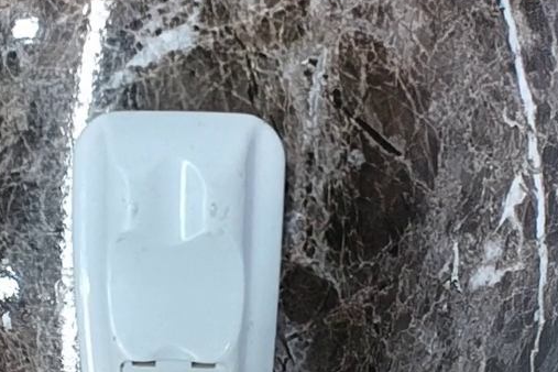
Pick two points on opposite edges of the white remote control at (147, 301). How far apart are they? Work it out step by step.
Physical span ~ 4.5 cm
Edge pixels: (76, 299), (276, 306)
Span in the image = sqrt((276 - 76)**2 + (306 - 299)**2) = 200 px
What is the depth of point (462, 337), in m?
0.110
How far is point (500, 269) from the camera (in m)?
0.108
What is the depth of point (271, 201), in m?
0.081
